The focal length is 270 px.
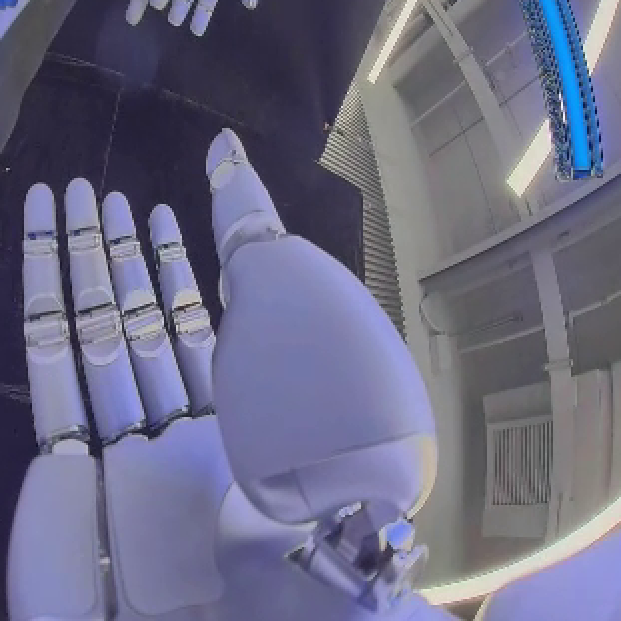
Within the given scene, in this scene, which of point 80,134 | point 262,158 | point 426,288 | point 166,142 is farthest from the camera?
point 426,288

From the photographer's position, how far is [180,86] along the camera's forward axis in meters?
0.745

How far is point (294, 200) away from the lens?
3.331 ft

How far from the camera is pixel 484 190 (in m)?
1.983

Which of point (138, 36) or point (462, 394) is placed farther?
point (462, 394)

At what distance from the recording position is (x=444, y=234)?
2.235 m

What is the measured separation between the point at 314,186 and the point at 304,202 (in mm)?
104

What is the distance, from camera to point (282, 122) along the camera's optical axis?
1.044 meters

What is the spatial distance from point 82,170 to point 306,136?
934mm

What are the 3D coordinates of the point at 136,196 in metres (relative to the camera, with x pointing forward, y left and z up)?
(0.639, 0.497, 0.257)

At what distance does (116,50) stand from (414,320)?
1.785 metres

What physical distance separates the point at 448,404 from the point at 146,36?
219.3 cm

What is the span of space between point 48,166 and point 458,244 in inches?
102.21

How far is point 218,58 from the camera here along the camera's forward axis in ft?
2.381

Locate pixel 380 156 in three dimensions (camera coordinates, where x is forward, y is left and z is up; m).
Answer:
(1.770, -0.524, 0.834)

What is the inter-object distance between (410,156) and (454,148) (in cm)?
47.4

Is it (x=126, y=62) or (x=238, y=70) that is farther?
(x=238, y=70)

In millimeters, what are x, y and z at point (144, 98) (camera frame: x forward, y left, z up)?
(663, 536, 565)

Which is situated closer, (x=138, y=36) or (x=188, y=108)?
(x=138, y=36)

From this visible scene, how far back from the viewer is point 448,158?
222.4cm

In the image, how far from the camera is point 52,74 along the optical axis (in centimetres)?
43.0

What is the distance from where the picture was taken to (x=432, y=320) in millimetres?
1695

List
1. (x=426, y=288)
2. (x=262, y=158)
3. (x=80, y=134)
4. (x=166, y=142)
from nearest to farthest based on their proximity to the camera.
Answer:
1. (x=80, y=134)
2. (x=166, y=142)
3. (x=262, y=158)
4. (x=426, y=288)
